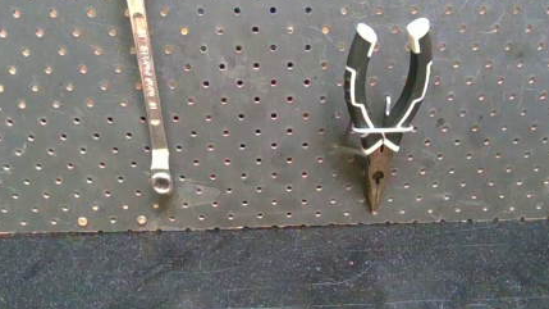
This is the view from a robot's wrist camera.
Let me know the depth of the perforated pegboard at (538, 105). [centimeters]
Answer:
34.2 centimeters
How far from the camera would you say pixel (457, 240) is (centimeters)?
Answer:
35.5 centimeters
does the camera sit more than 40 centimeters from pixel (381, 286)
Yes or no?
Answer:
No
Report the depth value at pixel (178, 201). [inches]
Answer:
14.2 inches
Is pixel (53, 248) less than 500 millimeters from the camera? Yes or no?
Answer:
Yes
